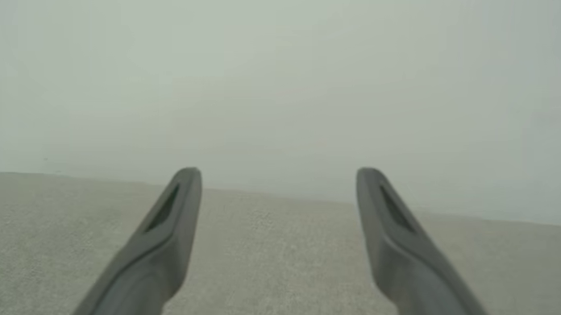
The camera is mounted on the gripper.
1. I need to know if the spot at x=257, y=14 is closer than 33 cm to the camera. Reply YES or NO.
NO
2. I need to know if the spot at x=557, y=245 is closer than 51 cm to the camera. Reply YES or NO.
YES
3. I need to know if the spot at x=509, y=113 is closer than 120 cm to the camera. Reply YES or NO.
YES
